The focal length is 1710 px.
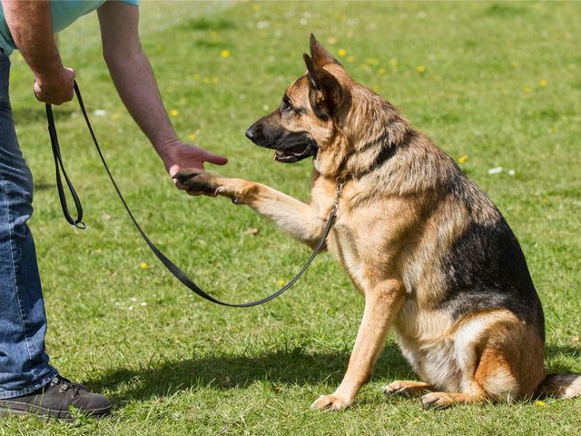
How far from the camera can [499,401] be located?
8.23 m

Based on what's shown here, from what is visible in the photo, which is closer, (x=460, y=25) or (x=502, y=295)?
(x=502, y=295)

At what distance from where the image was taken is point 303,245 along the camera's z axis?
12.8 metres

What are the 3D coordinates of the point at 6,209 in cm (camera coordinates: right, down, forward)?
(-121, -4, 724)

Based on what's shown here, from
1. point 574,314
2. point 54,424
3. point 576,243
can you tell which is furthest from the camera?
point 576,243

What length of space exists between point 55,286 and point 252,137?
328cm

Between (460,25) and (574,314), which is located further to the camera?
(460,25)

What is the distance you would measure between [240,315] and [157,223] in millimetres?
3431

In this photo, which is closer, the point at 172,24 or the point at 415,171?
the point at 415,171

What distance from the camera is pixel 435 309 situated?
8.44 m

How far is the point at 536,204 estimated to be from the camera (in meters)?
14.3

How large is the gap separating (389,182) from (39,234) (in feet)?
19.2

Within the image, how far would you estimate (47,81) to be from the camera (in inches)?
280

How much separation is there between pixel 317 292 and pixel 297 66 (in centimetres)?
1417

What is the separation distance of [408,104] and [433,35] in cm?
771

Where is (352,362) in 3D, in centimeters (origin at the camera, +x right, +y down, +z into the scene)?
(30, 69, 817)

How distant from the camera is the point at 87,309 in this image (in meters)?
10.7

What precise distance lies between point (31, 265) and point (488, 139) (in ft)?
36.6

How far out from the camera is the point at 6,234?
7.26m

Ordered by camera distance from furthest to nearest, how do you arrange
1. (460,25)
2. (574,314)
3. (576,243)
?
(460,25) → (576,243) → (574,314)

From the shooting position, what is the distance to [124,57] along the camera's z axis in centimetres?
836

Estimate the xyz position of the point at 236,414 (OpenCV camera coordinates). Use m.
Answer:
(-0.25, 0.91, 7.87)

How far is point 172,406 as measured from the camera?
8066 millimetres
